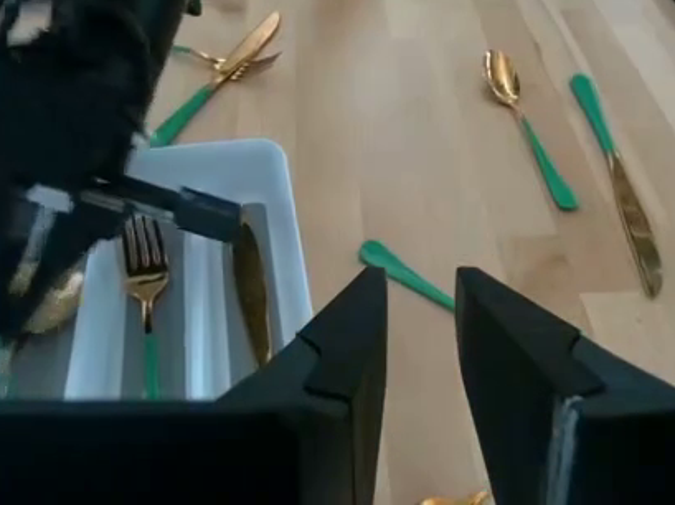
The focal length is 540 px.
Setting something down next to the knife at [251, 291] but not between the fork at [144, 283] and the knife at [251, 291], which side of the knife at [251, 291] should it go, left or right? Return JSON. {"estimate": "right"}
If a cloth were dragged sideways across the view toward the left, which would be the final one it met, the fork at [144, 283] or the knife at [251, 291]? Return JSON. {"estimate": "the fork"}
